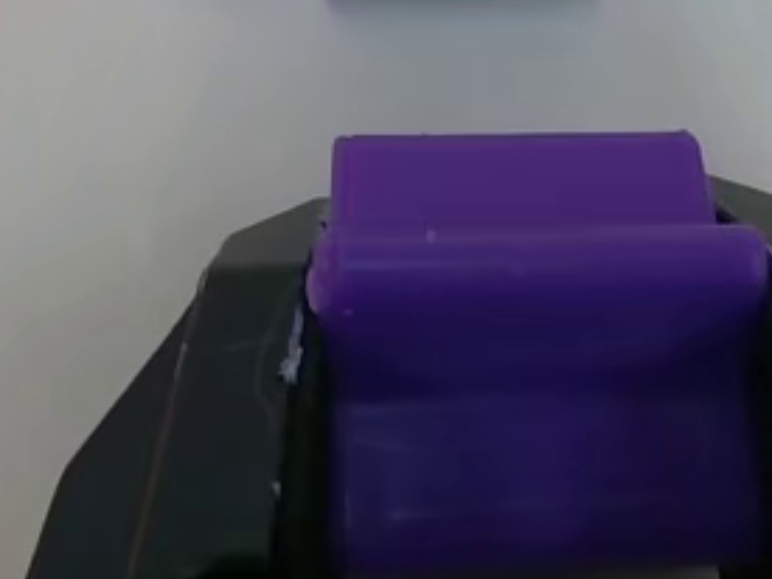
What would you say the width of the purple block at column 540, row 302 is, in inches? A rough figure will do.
1 inch
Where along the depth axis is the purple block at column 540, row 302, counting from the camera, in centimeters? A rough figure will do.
7 centimeters
